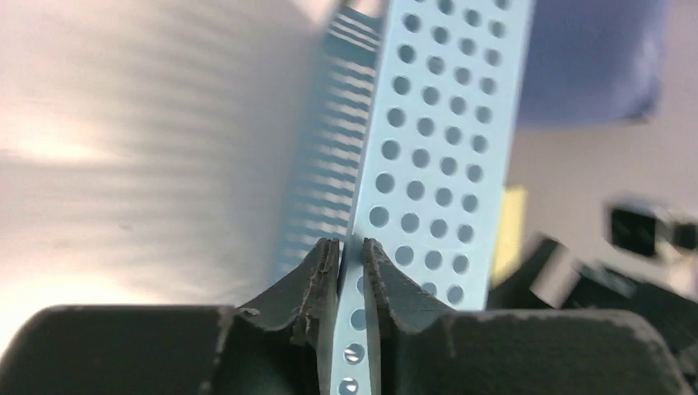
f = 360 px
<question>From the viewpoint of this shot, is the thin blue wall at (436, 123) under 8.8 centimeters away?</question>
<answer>no</answer>
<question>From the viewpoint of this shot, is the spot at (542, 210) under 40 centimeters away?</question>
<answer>no</answer>
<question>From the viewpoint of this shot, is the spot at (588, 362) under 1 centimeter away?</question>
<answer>no</answer>
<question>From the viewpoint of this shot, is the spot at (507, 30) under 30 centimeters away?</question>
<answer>yes</answer>
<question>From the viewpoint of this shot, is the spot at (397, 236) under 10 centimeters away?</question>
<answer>no</answer>
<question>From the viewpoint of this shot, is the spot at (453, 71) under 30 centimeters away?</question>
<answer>yes</answer>
